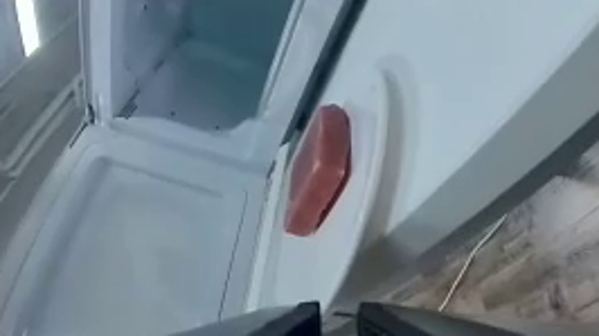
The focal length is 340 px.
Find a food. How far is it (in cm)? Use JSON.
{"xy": [316, 172], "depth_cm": 16.4}
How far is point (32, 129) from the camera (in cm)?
266.0
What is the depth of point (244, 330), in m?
0.08
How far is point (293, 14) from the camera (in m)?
0.29
